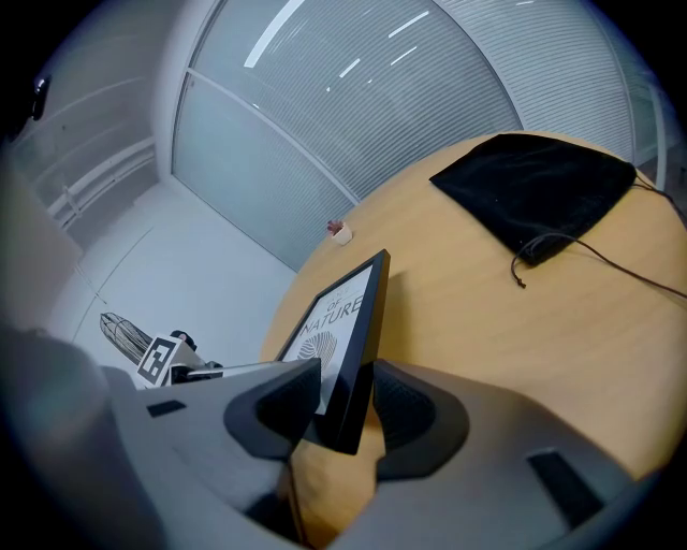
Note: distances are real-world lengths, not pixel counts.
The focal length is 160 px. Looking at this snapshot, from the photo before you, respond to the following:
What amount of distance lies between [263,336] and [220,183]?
150.9cm

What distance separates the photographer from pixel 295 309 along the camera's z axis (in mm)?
491

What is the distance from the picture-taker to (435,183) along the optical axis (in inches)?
12.28

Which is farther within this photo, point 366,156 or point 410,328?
point 366,156

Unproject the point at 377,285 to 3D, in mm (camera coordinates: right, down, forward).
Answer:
(30, 7, 150)

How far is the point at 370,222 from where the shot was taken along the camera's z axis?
47.1 cm

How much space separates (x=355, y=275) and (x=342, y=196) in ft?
3.30

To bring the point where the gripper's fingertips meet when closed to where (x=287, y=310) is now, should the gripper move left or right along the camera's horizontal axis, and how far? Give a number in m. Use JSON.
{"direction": "left", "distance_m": 0.199}

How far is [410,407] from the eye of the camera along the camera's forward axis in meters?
0.06

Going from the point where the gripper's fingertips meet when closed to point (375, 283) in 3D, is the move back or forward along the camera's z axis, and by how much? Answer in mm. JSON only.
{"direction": "forward", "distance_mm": 46}

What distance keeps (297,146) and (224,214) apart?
112.9 cm

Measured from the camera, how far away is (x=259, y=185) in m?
1.09

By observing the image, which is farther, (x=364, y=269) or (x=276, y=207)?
(x=276, y=207)

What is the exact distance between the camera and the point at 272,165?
3.128ft

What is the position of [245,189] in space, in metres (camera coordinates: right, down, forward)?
(-0.835, -0.743, 1.138)

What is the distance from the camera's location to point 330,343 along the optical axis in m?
0.14

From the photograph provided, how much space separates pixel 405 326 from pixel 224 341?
5.486 ft

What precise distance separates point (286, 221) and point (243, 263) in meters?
0.69

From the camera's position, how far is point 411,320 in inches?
7.03

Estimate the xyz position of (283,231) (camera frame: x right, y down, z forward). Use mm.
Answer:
(-564, -431, 1419)

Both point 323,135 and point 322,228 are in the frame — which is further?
point 322,228

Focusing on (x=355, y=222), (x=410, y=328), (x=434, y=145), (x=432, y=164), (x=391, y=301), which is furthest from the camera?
(x=434, y=145)

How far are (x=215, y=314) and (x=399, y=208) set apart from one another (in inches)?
66.82

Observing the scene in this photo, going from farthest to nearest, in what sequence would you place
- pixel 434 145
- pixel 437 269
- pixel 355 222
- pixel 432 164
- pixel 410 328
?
1. pixel 434 145
2. pixel 355 222
3. pixel 432 164
4. pixel 437 269
5. pixel 410 328

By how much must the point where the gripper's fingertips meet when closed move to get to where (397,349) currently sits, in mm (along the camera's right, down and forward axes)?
(66, 27, 61)

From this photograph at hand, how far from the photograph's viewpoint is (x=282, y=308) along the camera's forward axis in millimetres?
609

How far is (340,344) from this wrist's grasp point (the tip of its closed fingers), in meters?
0.02
